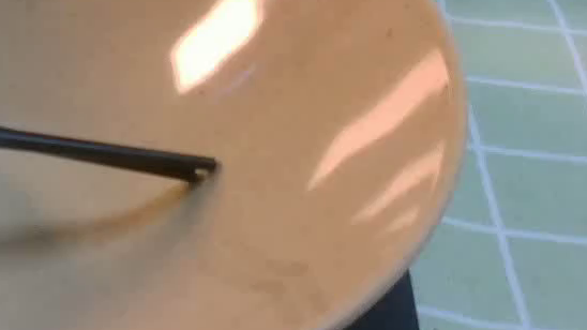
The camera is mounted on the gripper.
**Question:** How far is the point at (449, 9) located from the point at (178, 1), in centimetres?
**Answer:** 15.9 cm

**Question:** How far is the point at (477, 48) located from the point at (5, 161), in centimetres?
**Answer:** 19.6 cm

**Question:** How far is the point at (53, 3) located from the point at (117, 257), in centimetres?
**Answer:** 8.6 cm

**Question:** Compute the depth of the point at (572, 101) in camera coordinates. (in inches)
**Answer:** 14.8 in

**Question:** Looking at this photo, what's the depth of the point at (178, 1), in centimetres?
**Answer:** 28.8 cm

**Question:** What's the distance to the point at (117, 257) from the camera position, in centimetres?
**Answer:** 26.0 cm

